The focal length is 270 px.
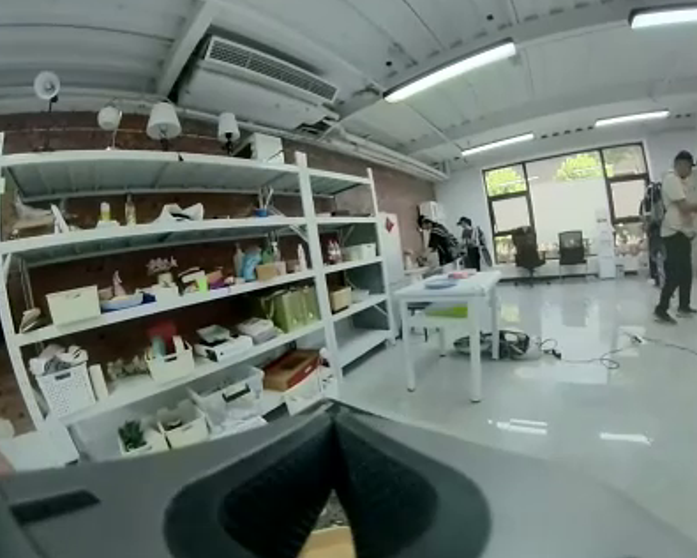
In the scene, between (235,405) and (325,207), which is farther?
(325,207)

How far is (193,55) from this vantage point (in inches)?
58.09

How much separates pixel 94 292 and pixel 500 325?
12.184ft

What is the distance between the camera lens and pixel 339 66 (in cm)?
220.5

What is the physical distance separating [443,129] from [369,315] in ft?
10.94

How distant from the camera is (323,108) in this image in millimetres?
2482

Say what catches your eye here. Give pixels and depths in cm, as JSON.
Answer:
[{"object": "white table", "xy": [456, 299], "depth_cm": 167.3}]

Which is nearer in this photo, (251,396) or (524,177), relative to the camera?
(251,396)

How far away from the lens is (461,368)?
2.22 meters

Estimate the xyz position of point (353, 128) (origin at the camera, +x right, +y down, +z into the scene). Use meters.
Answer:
(0.101, -2.241, 3.655)

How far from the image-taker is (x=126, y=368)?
4.118 feet

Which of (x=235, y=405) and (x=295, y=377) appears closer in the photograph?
(x=235, y=405)

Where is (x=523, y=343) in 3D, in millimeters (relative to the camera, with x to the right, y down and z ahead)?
(1615, 586, 2205)

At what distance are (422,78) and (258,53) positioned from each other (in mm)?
1358

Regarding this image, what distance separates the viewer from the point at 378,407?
6.069 feet

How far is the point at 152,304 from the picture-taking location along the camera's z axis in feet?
3.96

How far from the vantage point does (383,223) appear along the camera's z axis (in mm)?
3083

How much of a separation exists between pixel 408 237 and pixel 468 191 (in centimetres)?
194.5
